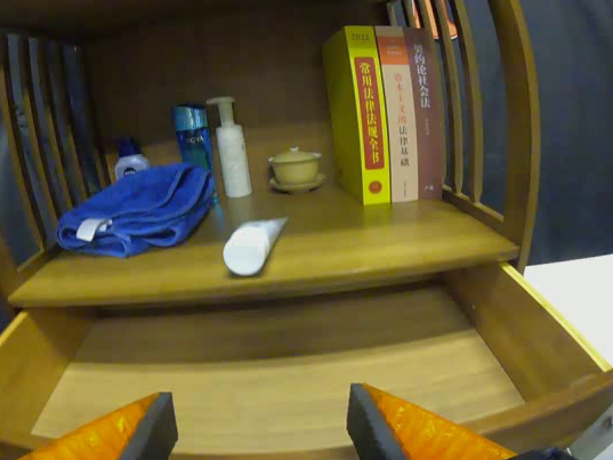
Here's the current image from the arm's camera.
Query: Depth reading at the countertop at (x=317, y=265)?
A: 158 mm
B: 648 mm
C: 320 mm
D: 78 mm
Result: C
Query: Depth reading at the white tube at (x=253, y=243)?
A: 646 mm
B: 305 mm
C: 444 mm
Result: B
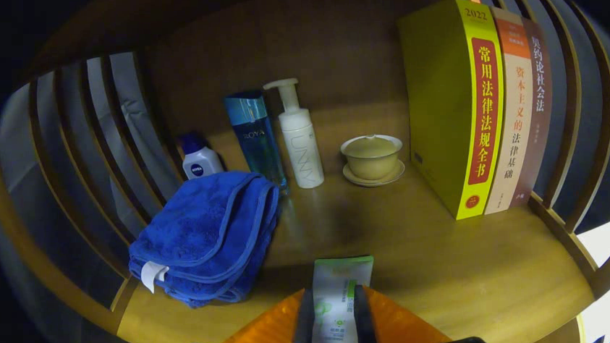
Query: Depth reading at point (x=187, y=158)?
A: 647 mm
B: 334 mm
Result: B
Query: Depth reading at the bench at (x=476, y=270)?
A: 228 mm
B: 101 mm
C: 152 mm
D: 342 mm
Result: C
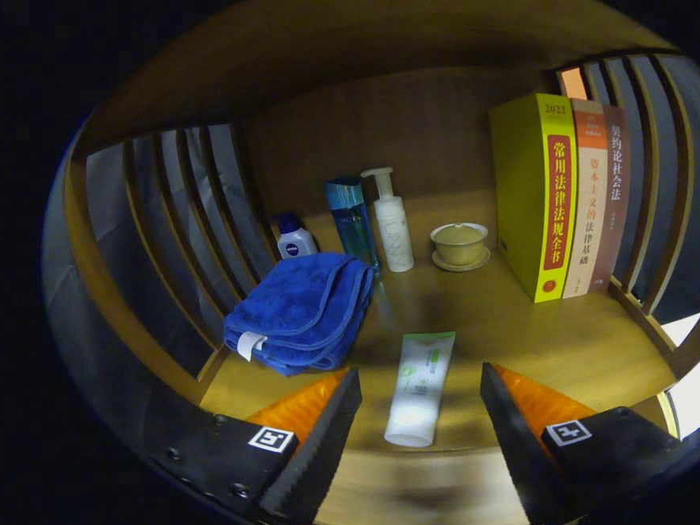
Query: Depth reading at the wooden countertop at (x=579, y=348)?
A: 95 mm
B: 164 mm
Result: B
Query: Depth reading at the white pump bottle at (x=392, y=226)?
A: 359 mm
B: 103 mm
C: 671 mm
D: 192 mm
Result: A
